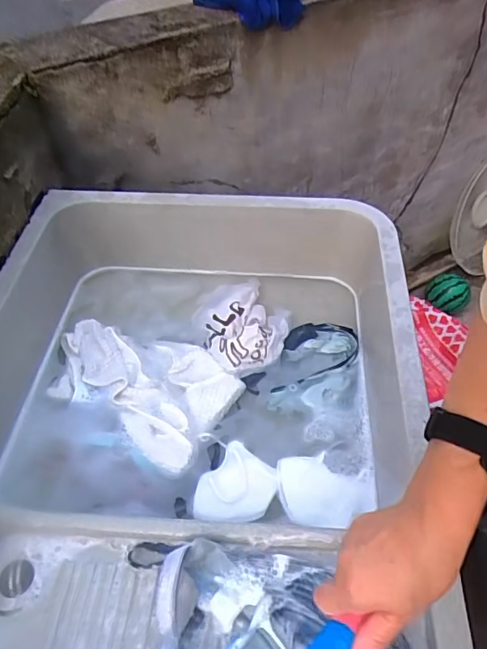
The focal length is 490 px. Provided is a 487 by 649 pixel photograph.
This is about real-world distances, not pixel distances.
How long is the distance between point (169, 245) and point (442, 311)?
1.144 m

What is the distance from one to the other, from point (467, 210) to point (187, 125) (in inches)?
51.74

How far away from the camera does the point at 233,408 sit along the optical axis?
735 mm

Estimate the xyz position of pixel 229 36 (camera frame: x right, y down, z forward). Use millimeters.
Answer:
(-27, -554, 951)

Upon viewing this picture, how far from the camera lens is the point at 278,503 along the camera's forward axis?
618 mm

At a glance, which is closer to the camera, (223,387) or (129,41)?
(223,387)

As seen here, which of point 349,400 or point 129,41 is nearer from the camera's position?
point 349,400

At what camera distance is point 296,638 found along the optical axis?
0.423 metres

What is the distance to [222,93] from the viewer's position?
1.010 m

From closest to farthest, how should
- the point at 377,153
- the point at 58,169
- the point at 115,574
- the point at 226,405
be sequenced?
1. the point at 115,574
2. the point at 226,405
3. the point at 58,169
4. the point at 377,153

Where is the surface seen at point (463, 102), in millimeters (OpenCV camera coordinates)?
(664, -669, 1487)

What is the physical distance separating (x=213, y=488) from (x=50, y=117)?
0.640 meters

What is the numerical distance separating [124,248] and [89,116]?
238 mm

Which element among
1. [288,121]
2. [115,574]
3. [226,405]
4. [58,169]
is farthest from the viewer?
[288,121]

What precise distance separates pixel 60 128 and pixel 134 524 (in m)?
0.659

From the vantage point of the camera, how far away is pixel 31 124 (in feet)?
2.540

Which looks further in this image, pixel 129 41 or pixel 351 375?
pixel 129 41

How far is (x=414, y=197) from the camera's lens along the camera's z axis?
1.688m

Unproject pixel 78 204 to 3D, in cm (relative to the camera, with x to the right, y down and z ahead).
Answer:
(-26.9, -19.6, 80.8)

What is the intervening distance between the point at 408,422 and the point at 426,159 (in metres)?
1.292

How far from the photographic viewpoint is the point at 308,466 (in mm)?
653

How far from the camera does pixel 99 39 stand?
2.848 feet

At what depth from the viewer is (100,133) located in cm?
90.2
